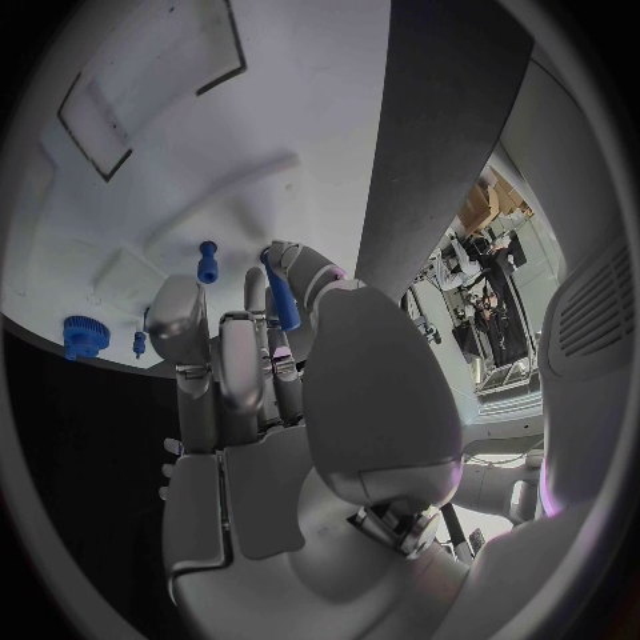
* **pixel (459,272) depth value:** 2045 mm
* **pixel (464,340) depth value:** 2349 mm
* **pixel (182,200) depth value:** 76 mm
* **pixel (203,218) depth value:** 86 mm
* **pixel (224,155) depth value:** 68 mm
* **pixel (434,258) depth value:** 2125 mm
